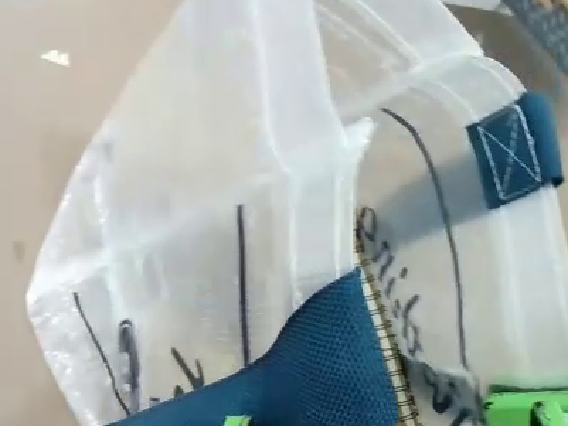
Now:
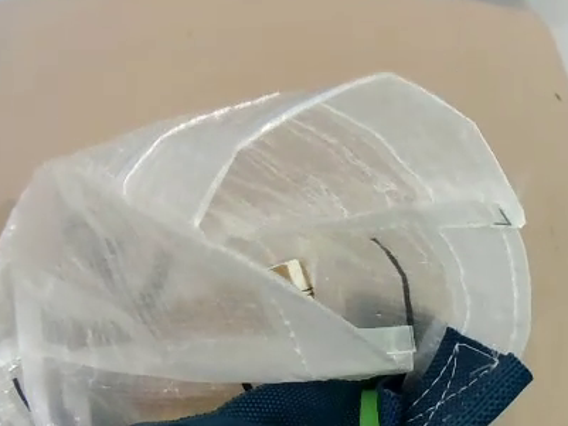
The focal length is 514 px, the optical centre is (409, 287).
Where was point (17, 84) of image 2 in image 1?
[93, 56]
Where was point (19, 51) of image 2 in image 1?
[94, 30]
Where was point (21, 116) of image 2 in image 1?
[96, 83]
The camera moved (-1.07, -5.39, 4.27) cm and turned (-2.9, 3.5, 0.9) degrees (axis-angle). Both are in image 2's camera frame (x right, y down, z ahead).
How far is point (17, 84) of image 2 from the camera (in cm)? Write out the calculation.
Match in image 1: (93, 56)
Lens distortion: too large to triangulate
Depth ≈ 22.9 cm
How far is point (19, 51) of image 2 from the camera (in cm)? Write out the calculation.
Match in image 1: (94, 30)
Lens distortion: too large to triangulate
Depth ≈ 22.8 cm
